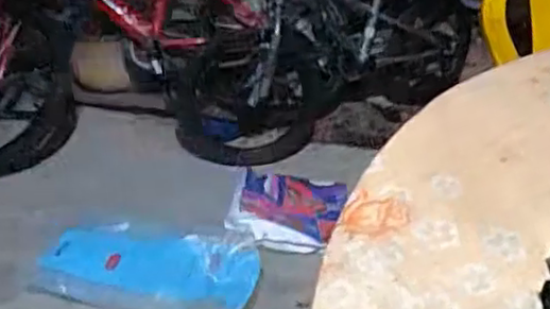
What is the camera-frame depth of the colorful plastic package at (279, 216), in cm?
169.4
